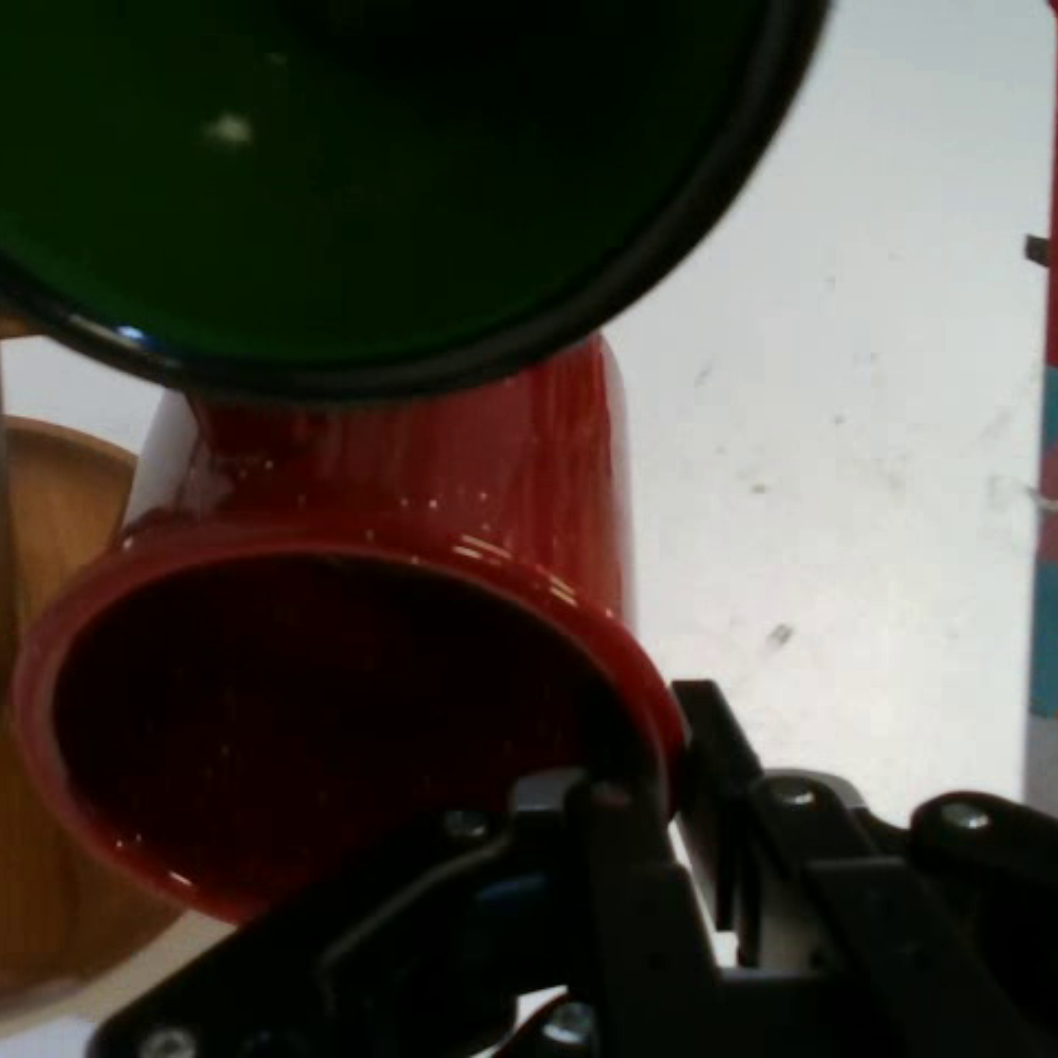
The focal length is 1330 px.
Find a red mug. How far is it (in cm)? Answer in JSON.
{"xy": [347, 622], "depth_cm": 23.1}
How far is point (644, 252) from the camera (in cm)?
12.2
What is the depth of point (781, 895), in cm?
12.6
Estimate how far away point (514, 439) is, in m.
0.168
